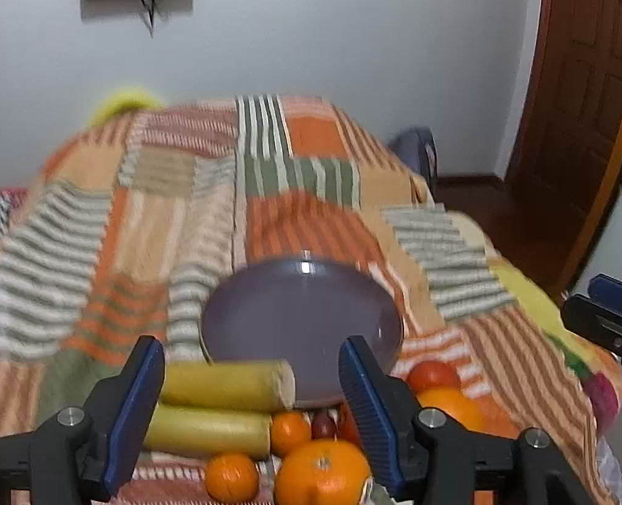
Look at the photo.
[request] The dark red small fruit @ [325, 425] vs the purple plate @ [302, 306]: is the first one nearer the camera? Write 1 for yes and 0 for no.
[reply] 1
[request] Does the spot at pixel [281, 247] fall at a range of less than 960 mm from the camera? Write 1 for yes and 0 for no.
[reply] 1
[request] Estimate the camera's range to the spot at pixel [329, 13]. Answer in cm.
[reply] Looks like 130.9 cm.
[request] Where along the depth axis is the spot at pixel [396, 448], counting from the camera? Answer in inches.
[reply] The camera is 2.7 in from the spot at pixel [396, 448].
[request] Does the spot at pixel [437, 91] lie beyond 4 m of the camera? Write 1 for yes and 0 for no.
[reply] 0
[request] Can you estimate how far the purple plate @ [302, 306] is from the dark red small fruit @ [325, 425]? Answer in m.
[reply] That's roughly 0.146 m.
